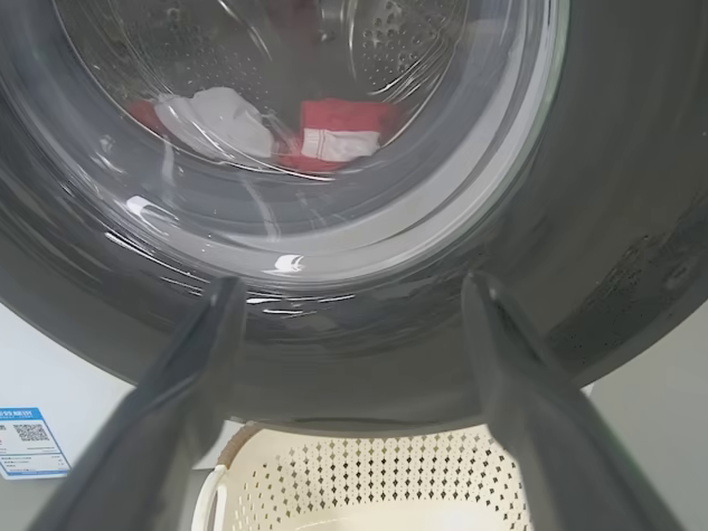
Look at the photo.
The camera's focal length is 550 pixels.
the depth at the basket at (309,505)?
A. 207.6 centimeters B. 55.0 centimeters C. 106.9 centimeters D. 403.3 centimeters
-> B.
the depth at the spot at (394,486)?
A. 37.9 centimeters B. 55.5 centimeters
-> B.
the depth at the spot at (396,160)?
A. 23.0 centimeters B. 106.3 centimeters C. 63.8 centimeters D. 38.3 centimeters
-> D.
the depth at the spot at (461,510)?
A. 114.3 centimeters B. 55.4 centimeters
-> B.
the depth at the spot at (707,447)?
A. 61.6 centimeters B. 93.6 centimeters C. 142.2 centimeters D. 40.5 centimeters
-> A.
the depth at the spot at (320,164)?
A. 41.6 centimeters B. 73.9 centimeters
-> A.
